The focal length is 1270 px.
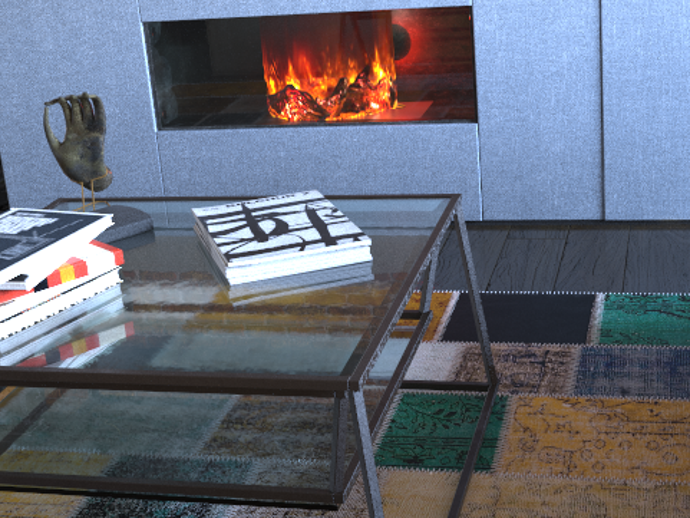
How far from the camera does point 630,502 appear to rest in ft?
6.42

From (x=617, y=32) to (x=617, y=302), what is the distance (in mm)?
726

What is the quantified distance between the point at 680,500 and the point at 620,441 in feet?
0.68

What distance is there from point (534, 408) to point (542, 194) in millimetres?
1075

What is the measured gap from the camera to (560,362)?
2.46 meters

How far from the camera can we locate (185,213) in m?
2.23

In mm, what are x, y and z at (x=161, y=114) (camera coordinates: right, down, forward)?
(-499, -394, 3452)

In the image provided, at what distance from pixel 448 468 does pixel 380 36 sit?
1452 mm

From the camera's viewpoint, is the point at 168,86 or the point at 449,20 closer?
the point at 449,20

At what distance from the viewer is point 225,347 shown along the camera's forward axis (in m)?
1.63

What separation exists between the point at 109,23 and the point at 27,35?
0.25m

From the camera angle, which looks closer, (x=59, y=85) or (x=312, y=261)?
(x=312, y=261)

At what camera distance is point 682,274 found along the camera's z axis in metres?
2.87

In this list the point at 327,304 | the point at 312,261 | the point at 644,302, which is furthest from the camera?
the point at 644,302

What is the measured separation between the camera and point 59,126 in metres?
3.52

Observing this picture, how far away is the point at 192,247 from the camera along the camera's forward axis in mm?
2038

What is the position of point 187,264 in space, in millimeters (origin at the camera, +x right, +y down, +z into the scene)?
(-244, 9, 1960)

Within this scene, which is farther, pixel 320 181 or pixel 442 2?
pixel 320 181

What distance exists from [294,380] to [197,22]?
200 centimetres

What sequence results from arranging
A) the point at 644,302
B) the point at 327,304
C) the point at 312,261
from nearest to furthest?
the point at 327,304
the point at 312,261
the point at 644,302

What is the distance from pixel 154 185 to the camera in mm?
3510

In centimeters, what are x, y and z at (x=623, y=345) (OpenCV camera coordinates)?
(55, 17, 251)

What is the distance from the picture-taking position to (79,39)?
11.2 ft
